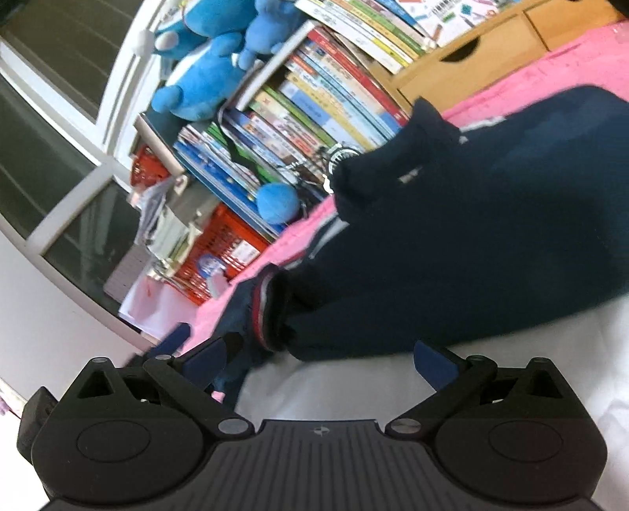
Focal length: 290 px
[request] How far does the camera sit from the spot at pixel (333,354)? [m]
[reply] Estimated at 0.219 m.
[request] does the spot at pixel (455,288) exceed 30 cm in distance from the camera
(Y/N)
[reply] N
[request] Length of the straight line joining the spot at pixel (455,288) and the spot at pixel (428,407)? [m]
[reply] That's roughly 0.114 m.
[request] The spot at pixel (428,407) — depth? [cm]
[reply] Roughly 6.4 cm.
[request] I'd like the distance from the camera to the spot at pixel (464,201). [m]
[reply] I'd say 0.194 m.
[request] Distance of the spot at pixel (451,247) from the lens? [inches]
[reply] Close to 7.2 in.
